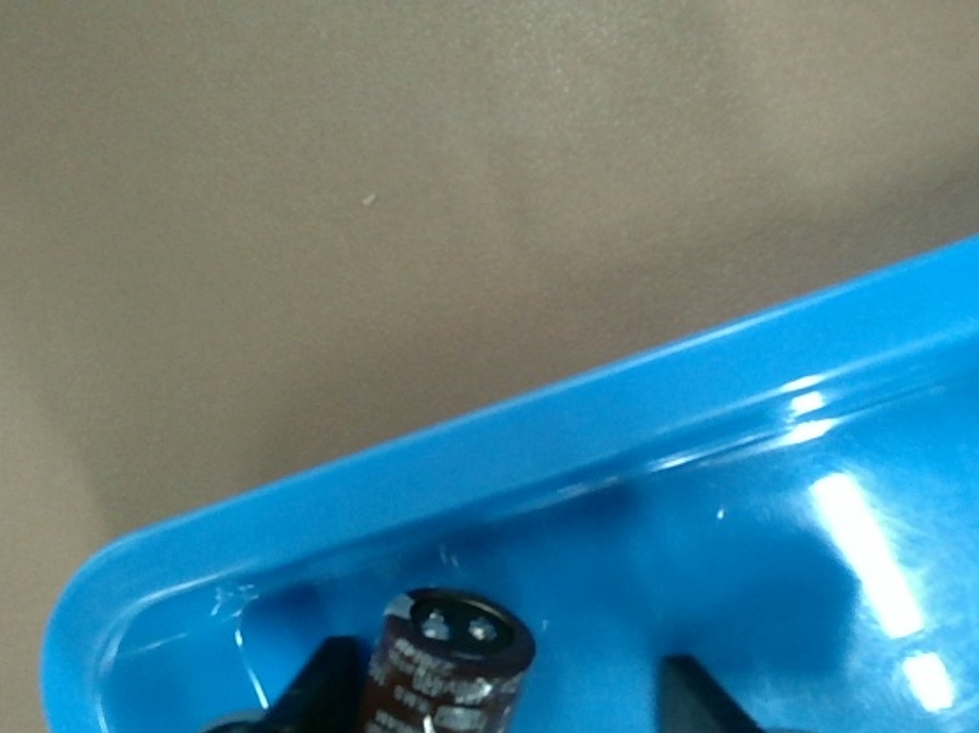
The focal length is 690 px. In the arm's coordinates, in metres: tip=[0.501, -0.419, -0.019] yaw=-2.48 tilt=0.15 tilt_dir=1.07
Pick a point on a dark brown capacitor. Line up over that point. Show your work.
Dark brown capacitor: pixel (437, 725)
Going straight down, the gripper lands at: (512, 690)
Error right in the image ≈ -0.004 m
Error up in the image ≈ 0.017 m (measured in the arm's xy plane; from this camera angle, the point appears below the landing spot)
Image right, in the arm's axes = (cos(yaw), sin(yaw)) = (cos(-2.48), sin(-2.48)) = (-0.789, -0.614)
Image up, in the arm's axes = (-sin(yaw), cos(yaw)) = (0.614, -0.789)
Move = error right × image right + error up × image up = -0.004 × (-0.789, -0.614) + 0.017 × (0.614, -0.789) = (0.014, -0.011) m
New position = tip + move = (0.501, -0.419) + (0.014, -0.011) = (0.515, -0.430) m
Distance to move = √(0.014² + (-0.011)²) = 0.018 m
Lined up already (within 0.02 m)? 0.018 < 0.02, so yes
